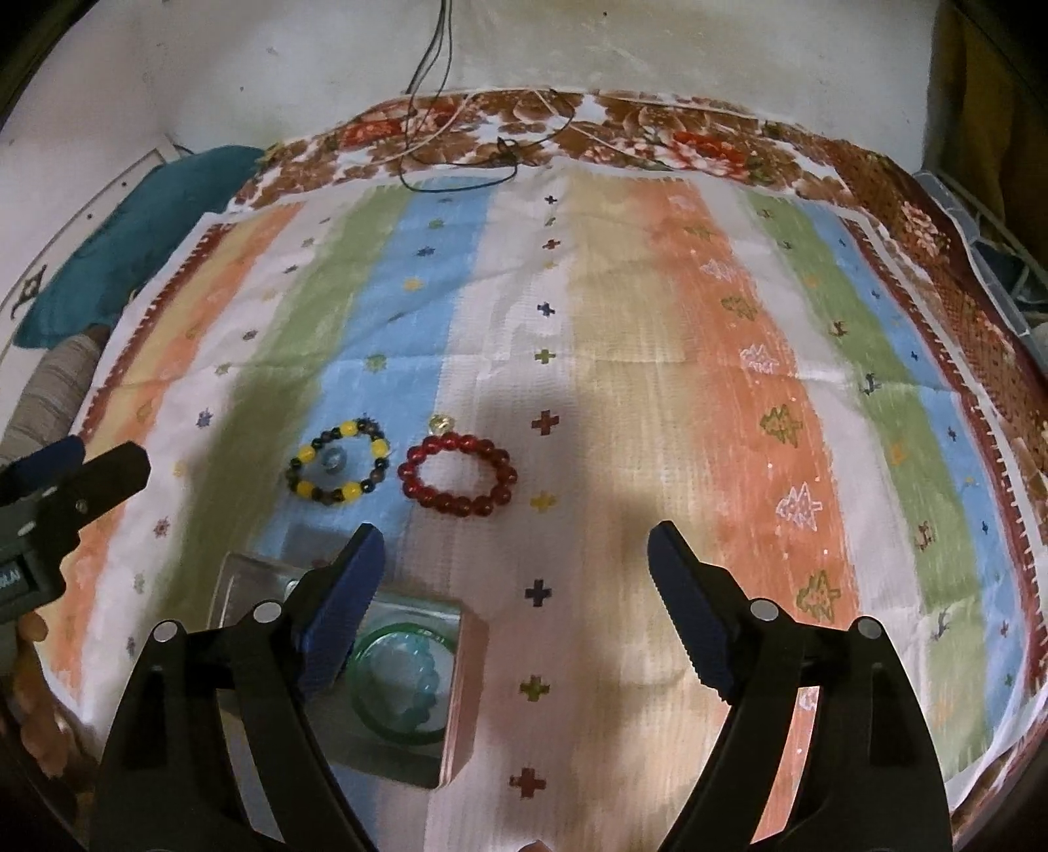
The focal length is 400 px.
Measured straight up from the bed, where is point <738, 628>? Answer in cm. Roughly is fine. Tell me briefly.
Its height is 15 centimeters.
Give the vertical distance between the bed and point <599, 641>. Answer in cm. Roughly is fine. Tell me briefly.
It's 0 centimeters up.
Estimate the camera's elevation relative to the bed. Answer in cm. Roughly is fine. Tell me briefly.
The camera is at 23 centimeters.
